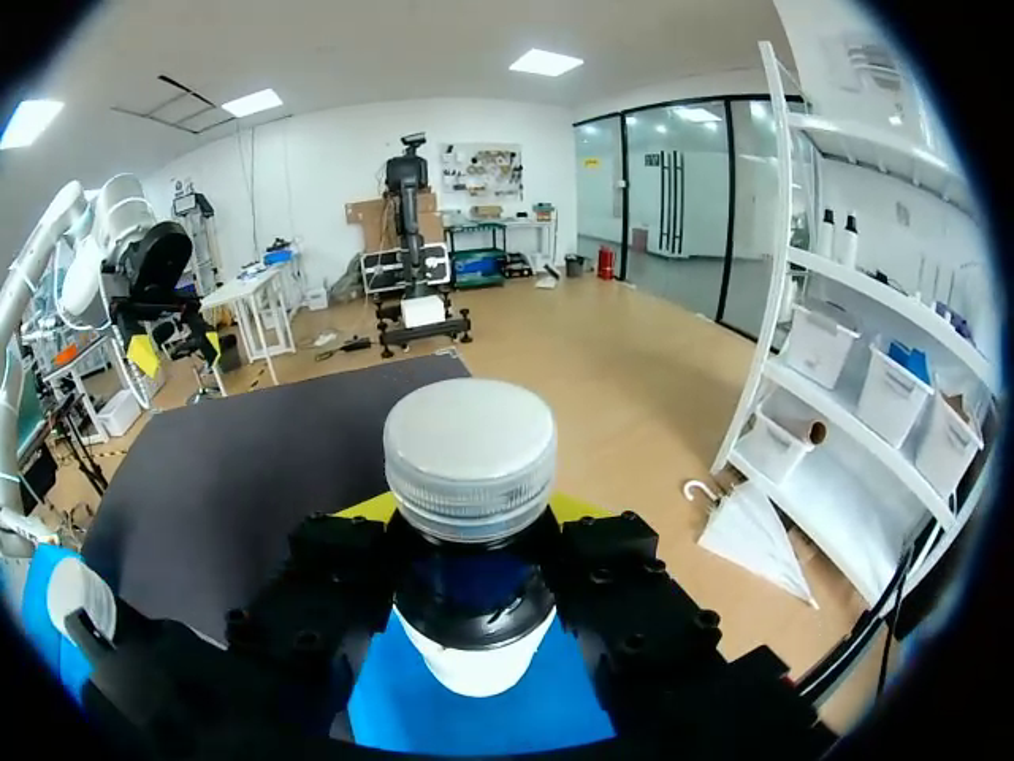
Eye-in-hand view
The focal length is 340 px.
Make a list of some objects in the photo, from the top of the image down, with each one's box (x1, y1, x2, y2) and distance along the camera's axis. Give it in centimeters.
1. cardboard box: [345, 192, 444, 252], 343.1 cm
2. red fire extinguisher: [597, 246, 615, 281], 404.6 cm
3. black trash can: [566, 254, 586, 277], 417.1 cm
4. white plastic bin: [306, 287, 328, 311], 353.7 cm

